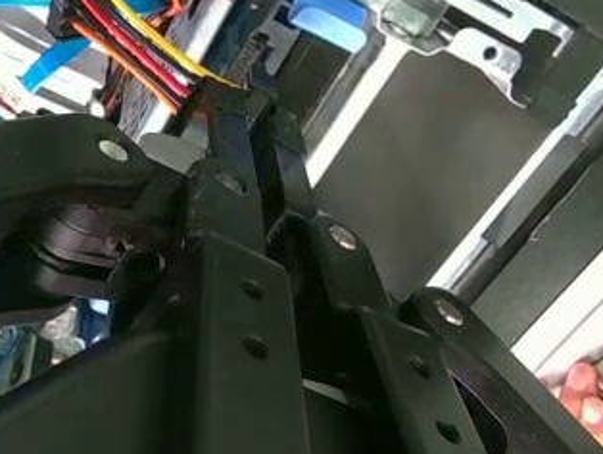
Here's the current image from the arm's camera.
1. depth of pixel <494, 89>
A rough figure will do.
~23 centimetres
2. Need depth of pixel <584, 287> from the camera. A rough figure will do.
~44 centimetres
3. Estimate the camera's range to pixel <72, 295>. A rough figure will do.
~11 centimetres
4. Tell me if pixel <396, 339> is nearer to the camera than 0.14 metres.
yes
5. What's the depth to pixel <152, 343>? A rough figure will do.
~9 centimetres
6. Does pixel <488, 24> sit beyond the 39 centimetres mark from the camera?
no
